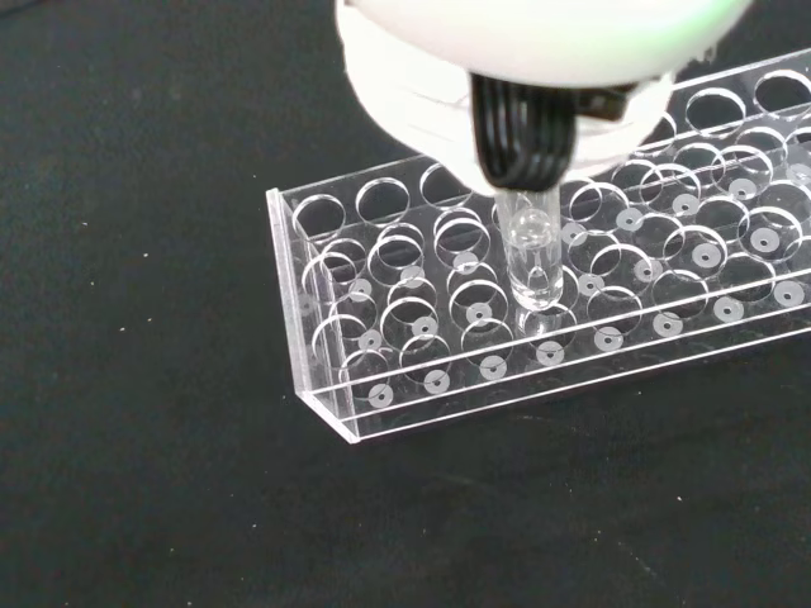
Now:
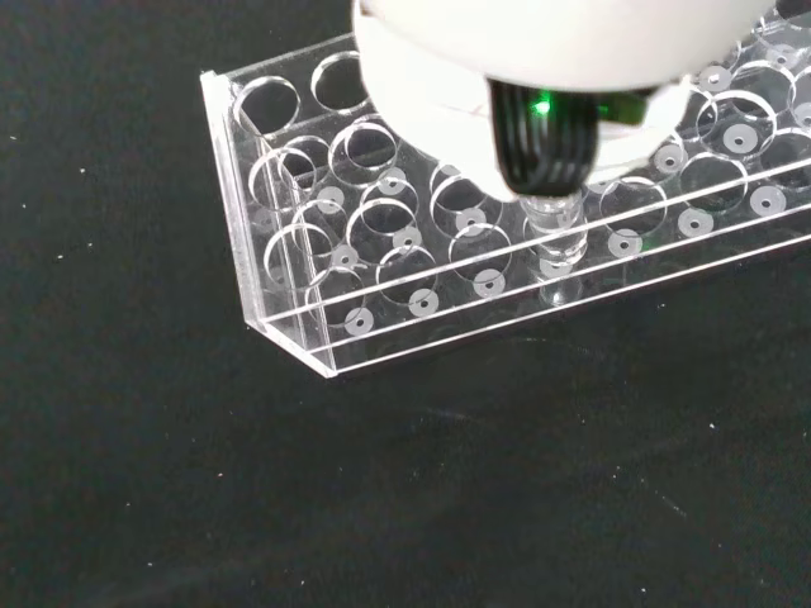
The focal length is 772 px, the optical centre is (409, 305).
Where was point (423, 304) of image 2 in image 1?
[437, 383]
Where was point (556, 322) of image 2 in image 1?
[549, 403]
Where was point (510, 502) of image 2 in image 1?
[506, 558]
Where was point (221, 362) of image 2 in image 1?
[259, 427]
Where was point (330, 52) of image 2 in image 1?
[371, 177]
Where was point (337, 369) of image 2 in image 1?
[360, 436]
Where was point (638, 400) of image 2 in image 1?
[617, 474]
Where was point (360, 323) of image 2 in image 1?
[381, 397]
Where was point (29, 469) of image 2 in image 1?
[86, 515]
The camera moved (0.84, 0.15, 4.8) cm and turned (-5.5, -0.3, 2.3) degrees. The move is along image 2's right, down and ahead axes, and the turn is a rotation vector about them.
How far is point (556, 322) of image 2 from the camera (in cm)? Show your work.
Match in image 1: (549, 403)
Lens distortion: small
Corrected for the turn = (549, 403) rotated by (5.5, 0.3, -2.3) degrees = (554, 323)
Parallax in x = 554 − 556 = -2 px, too small to triangulate
Depth by eye ≈ 26.4 cm
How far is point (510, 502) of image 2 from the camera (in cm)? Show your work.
Match in image 1: (506, 558)
Lens distortion: small
Corrected for the turn = (506, 558) rotated by (5.5, 0.3, -2.3) degrees = (516, 474)
Parallax in y = 474 − 502 = -28 px
Pixels from centre = 474 − 305 = 169 px
Depth = (focal length × move down − pixels from centre × move ahead) ÷ parallax = (772 × 0.15 − 169 × 4.8) ÷ (-28) = (115.8 − 811.2) ÷ (-28) = -695.4 ÷ (-28) = 24.8 cm
